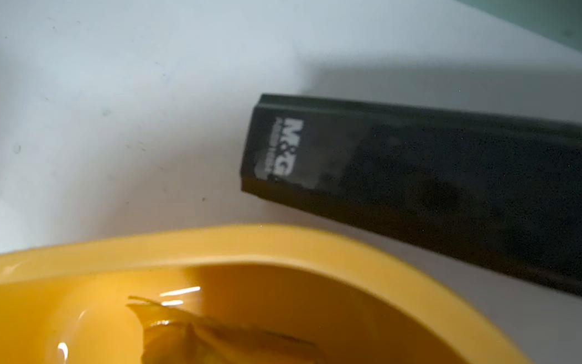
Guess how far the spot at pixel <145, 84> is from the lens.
about 130 millimetres

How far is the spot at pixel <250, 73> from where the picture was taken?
about 124 millimetres

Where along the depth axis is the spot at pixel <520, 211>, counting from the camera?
about 79 millimetres

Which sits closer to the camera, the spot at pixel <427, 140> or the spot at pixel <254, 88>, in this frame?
the spot at pixel <427, 140>

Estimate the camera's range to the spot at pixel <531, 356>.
about 114 millimetres

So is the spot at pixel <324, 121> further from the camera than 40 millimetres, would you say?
yes

